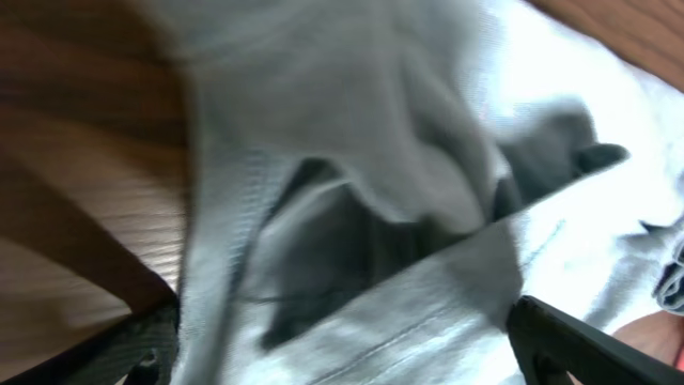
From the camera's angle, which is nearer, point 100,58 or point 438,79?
point 100,58

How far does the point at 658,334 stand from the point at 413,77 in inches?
17.47

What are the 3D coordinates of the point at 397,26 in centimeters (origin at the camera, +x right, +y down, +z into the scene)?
(1.5, -4.8, 10.0)

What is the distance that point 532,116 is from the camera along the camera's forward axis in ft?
0.452

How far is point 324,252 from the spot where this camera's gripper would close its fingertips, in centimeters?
2.0

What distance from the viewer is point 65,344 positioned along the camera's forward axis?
86 millimetres

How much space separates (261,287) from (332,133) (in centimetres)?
4.8

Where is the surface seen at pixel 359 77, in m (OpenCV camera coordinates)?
(0.004, -0.032, 0.095)

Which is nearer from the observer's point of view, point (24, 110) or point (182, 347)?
point (24, 110)

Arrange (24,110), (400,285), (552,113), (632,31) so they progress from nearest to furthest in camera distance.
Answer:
(24,110) < (400,285) < (552,113) < (632,31)

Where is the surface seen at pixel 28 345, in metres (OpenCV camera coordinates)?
(-0.075, 0.036, 0.082)

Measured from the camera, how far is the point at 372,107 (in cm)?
9.7

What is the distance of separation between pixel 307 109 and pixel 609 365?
0.275ft

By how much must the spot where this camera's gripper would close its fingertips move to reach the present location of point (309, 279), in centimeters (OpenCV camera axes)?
(-1.0, -0.7, 1.0)

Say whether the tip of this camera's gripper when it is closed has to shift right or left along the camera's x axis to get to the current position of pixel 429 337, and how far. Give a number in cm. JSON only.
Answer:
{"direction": "right", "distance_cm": 2.4}

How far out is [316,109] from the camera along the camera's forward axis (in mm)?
93

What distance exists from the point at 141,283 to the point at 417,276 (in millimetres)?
73

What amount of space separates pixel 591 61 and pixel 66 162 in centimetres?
18.5

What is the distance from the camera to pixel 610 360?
61 mm

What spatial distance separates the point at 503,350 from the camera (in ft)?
0.334

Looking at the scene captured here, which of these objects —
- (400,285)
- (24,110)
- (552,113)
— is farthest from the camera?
(552,113)

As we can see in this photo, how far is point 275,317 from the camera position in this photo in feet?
0.325

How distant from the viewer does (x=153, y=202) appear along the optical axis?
85 millimetres

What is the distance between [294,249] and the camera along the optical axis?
4.02 inches

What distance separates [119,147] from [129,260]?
29mm

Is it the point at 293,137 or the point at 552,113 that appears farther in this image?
the point at 552,113

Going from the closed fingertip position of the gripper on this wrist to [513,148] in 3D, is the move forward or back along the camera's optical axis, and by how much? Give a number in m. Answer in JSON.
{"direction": "forward", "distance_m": 0.040}
